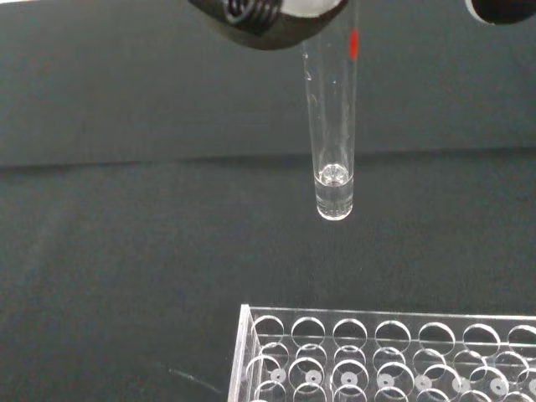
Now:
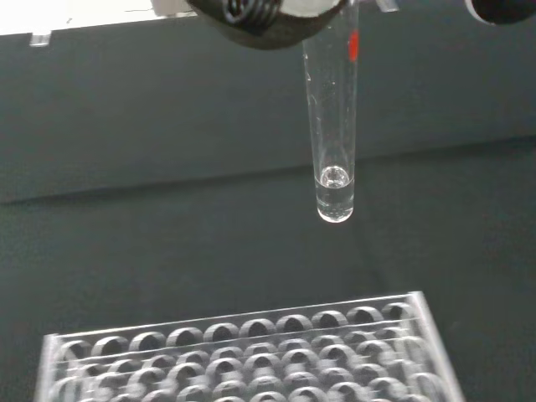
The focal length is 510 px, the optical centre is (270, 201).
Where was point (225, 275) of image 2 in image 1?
[415, 264]
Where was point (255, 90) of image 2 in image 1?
[443, 59]
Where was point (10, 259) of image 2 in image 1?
[186, 218]
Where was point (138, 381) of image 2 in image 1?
[326, 369]
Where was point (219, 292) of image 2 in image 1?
[409, 283]
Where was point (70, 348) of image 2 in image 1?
[259, 322]
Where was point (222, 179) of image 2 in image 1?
[407, 156]
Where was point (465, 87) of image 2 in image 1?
out of view
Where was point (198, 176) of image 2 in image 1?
[379, 150]
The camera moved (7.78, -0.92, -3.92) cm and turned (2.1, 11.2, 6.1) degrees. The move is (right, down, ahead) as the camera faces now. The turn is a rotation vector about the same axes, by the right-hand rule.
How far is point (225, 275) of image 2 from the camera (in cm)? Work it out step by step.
Same point in image 1: (415, 264)
Lens distortion: small
Without the rotation = (415, 264) rotated by (-2.1, -11.2, -6.1) degrees = (319, 270)
Disparity in x = 319 - 225 = 94 px
Pixels from centre = 319 - 270 = 49 px
Depth = (focal length * move right - pixels from centre * move ahead) / disparity = (510 * 7.78 - 49 * (-3.92)) / 94 = (3967.8 - (-192.08)) / 94 = 4159.88 / 94 = 44.3 cm
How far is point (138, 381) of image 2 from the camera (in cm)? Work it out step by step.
Same point in image 1: (326, 369)
Lens distortion: small
Without the rotation = (326, 369) rotated by (-2.1, -11.2, -6.1) degrees = (245, 387)
Disparity in x = 245 - 138 = 107 px
Pixels from centre = 245 - 270 = -25 px
Depth = (focal length * move right - pixels from centre * move ahead) / disparity = (510 * 7.78 - (-25) * (-3.92)) / 107 = (3967.8 - 98) / 107 = 3869.8 / 107 = 36.2 cm
